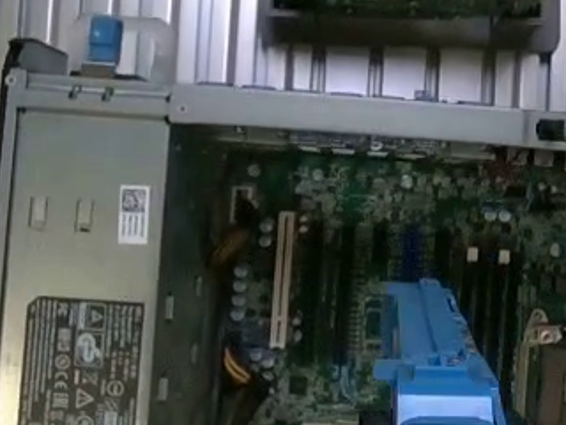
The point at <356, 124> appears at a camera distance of 305 mm.
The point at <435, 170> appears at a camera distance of 452 mm.
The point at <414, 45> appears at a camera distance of 465 mm.
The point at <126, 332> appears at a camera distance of 323 mm.
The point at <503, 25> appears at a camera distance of 451 mm.
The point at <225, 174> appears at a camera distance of 444 mm.
